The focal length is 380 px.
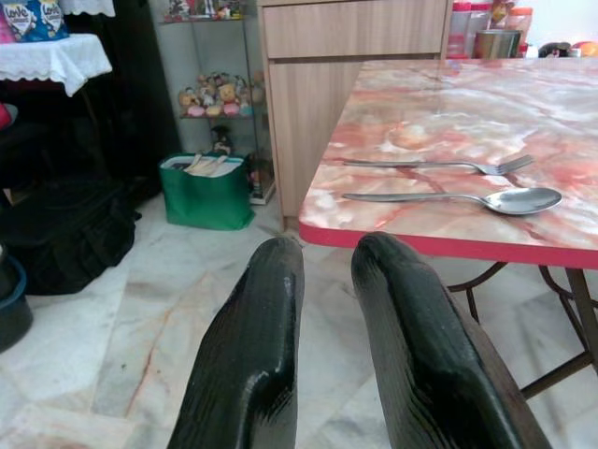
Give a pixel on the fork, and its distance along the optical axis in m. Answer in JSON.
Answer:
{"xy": [440, 165], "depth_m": 0.416}

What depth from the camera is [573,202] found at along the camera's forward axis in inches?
13.37

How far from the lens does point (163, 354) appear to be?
1.11m

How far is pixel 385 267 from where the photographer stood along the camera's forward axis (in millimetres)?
81

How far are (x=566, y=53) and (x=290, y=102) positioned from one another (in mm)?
1084

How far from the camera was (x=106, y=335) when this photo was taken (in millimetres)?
1185

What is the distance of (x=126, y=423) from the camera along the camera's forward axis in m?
0.94

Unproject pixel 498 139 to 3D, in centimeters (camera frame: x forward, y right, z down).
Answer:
(47.8, 25.3, -10.9)

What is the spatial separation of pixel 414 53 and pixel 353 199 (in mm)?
965

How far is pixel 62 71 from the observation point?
1308mm

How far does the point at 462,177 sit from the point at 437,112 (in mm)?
244

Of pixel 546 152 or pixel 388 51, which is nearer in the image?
pixel 546 152

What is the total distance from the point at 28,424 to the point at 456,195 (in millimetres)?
1142

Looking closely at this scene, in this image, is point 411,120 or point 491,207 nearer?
point 491,207

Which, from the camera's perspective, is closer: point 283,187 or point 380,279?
point 380,279

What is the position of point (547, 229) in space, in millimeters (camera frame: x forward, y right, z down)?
(306, 202, 3)

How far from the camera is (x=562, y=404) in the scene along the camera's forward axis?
3.016 ft

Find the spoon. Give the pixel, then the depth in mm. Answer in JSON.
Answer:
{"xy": [522, 201], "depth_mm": 327}

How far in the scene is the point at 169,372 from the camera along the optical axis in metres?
1.06
